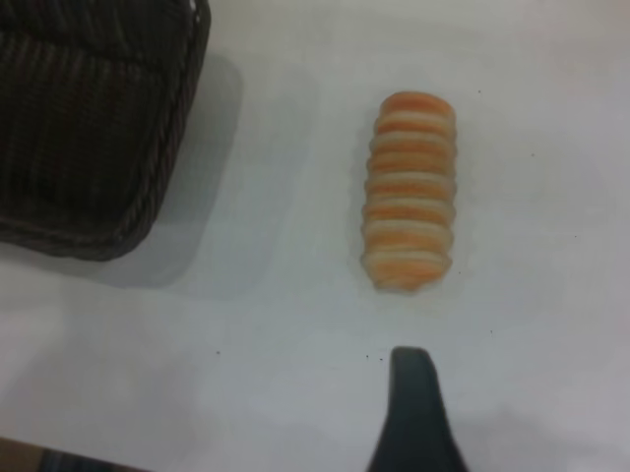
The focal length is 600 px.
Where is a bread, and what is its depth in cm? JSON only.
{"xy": [410, 189], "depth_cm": 40.4}
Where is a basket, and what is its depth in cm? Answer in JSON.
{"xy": [94, 128], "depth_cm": 47.8}
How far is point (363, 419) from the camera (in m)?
0.40
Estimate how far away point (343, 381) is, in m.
0.41
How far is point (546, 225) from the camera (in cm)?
43.1
